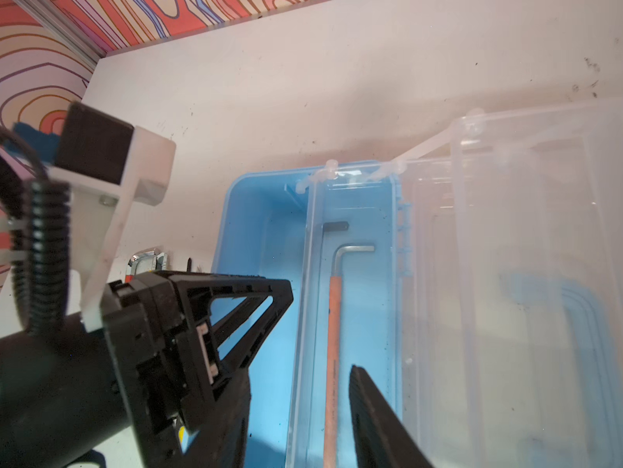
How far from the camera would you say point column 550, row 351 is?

Approx. 0.204 m.

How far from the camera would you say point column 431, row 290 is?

Approx. 0.238 m.

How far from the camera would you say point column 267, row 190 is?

Approx. 0.264 m.

